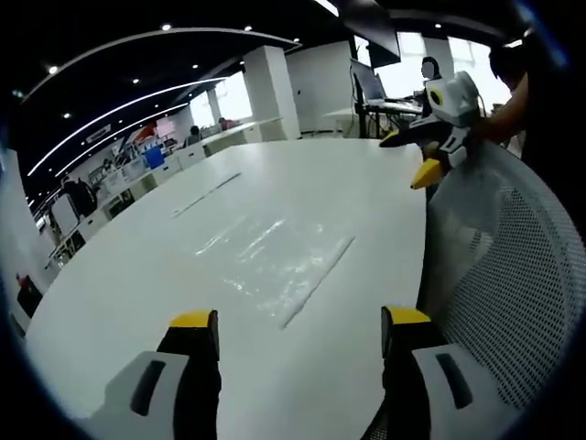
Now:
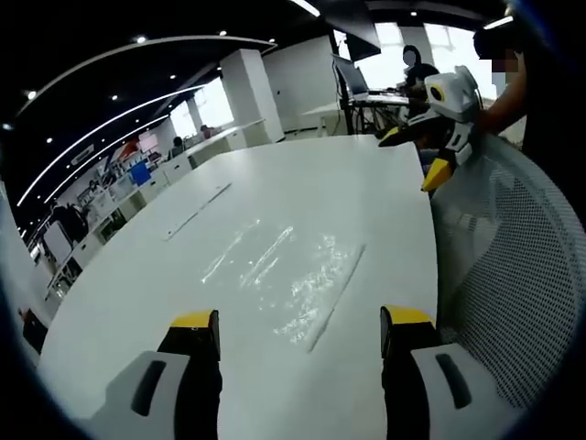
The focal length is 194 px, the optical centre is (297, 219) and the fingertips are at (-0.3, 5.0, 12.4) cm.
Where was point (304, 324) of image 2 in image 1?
[284, 303]
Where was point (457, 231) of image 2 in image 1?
[449, 232]
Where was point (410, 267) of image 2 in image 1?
[396, 260]
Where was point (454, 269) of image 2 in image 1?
[445, 266]
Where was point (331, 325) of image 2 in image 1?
[309, 307]
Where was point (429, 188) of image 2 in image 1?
[421, 187]
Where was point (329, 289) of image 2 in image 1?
[312, 273]
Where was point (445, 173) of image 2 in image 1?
[436, 172]
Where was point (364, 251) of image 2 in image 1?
[352, 243]
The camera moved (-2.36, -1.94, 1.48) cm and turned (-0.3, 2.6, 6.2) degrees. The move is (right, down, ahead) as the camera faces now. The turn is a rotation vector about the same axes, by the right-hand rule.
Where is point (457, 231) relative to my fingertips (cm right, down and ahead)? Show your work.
Same point in image 1: (449, 232)
Lens distortion: too large to triangulate
Estimated depth ≈ 21.4 cm
Right of the camera ≈ 23.5 cm
Down from the camera ≈ 1.7 cm
From the fingertips = (right, down, depth) - fingertips = (23.5, 1.7, 21.4) - (-0.3, 5.0, 12.4) = (23.8, -3.3, 9.0) cm
Between the fingers? no
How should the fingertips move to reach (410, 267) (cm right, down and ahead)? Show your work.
Same point in image 1: (396, 260)
Lens distortion: too large to triangulate
Estimated depth ≈ 21.7 cm
Right of the camera ≈ 14.7 cm
Down from the camera ≈ 6.2 cm
From the fingertips = (right, down, depth) - fingertips = (14.7, 6.2, 21.7) - (-0.3, 5.0, 12.4) = (15.0, 1.2, 9.3) cm
Between the fingers? no
